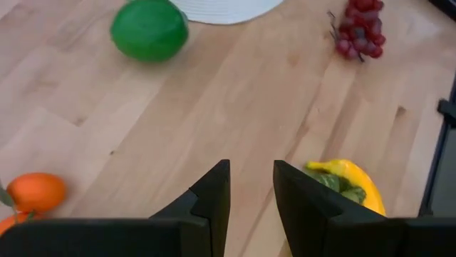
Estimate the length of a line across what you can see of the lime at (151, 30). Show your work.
Physical size ≈ 8.1 cm
Opposite edges: (110, 30), (187, 30)
Size in pixels = 187 - 110 = 77 px
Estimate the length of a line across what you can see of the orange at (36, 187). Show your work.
Physical size ≈ 3.5 cm
Opposite edges: (36, 173), (36, 211)
Size in pixels = 211 - 173 = 38 px
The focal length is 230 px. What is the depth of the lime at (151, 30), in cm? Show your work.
Depth = focal length · physical size / size in pixels = 230 · 8.1 / 77 = 24.2 cm
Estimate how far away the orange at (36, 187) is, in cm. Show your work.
Depth = focal length · physical size / size in pixels = 230 · 3.5 / 38 = 21.2 cm
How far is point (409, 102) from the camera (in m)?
0.387
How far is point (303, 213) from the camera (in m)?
0.071
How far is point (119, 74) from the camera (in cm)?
28.0
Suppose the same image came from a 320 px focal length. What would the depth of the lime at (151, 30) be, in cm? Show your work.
Depth = focal length · physical size / size in pixels = 320 · 8.1 / 77 = 33.7 cm
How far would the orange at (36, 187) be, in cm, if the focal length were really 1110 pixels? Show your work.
Depth = focal length · physical size / size in pixels = 1110 · 3.5 / 38 = 102.2 cm
